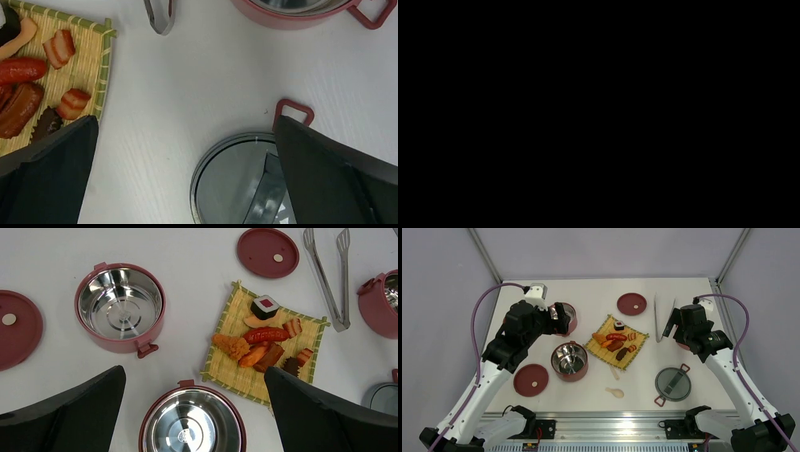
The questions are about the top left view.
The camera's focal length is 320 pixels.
Input: I want to know the distance between the gripper fingertips and the food seen at column 9, row 72. (in meters) Round it.
Output: around 0.28 meters
